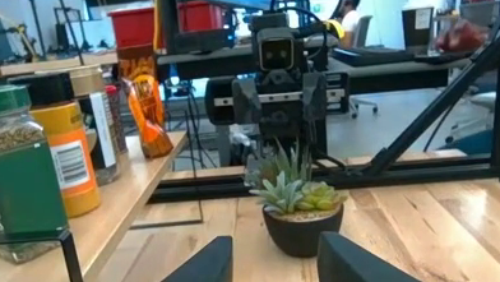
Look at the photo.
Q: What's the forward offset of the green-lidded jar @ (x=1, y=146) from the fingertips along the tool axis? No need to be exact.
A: 14cm
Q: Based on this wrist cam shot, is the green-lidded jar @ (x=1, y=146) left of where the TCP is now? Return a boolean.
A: true
